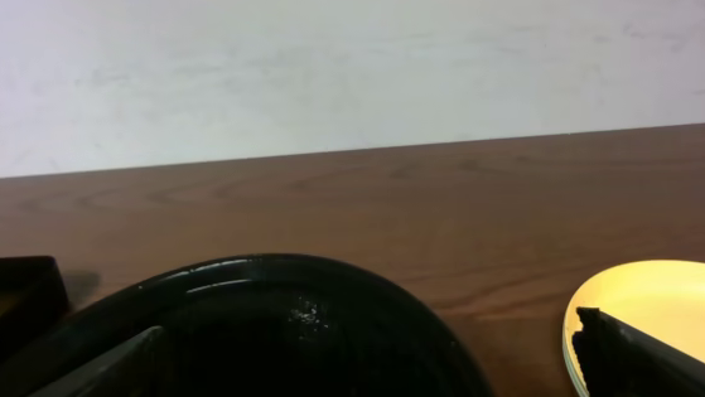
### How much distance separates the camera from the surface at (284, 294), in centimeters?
34.8

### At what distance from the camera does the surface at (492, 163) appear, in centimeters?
53.9

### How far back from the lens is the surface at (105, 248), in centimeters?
45.3

